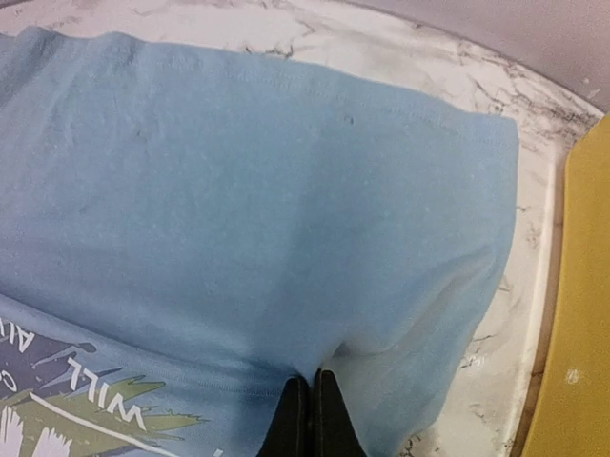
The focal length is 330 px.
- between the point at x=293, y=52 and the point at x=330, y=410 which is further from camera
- For the point at x=293, y=52 versus the point at x=330, y=410, the deeper object is the point at x=293, y=52.
